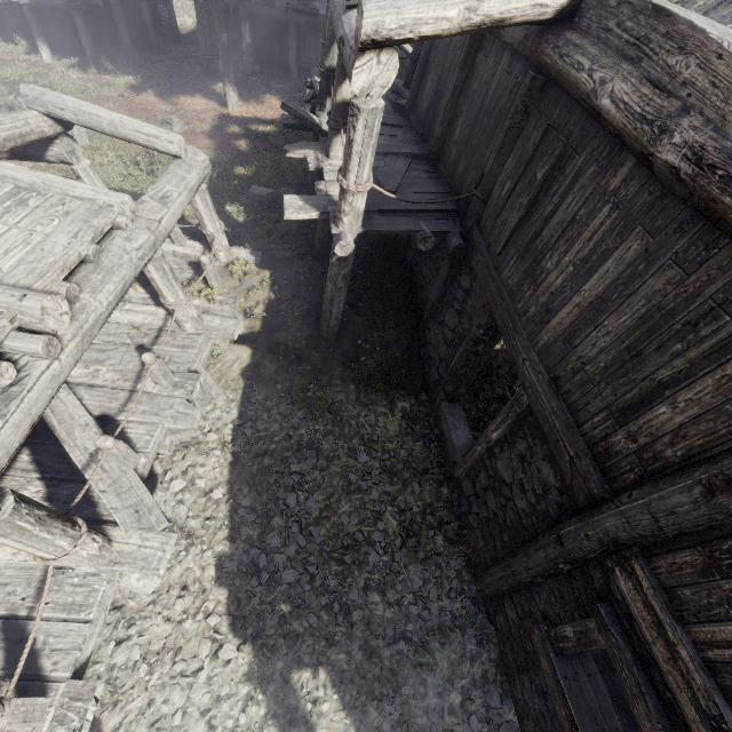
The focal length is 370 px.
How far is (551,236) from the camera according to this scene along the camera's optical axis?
14.3ft

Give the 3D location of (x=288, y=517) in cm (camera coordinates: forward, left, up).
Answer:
(664, 140, -275)

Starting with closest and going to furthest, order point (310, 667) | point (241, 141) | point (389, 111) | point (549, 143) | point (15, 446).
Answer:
point (15, 446) → point (549, 143) → point (310, 667) → point (389, 111) → point (241, 141)

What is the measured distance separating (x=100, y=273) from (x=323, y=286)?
15.2 ft

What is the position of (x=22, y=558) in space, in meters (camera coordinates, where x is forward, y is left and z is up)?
(4.54, 4.27, -2.39)

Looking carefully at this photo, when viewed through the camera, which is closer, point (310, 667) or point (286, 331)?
point (310, 667)

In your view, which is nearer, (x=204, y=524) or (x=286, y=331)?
(x=204, y=524)

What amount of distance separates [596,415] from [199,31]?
80.8 ft

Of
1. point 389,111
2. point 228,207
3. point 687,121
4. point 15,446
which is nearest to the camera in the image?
point 687,121

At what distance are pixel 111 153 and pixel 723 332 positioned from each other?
15876 millimetres

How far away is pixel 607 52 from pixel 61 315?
632 cm

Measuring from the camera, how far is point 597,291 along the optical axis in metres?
3.75

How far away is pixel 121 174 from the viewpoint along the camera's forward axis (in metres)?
11.6

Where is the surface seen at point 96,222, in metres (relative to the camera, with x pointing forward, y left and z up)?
(4.93, 3.63, 1.93)

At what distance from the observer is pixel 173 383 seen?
6512 mm

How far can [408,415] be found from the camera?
806 centimetres

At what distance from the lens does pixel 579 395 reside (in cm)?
395

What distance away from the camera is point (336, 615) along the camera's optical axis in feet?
19.7

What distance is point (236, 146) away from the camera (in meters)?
13.5

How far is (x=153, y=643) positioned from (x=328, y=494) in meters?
3.37

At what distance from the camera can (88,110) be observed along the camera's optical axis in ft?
20.9

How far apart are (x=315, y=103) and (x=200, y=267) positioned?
4.84m

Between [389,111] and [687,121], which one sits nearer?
[687,121]
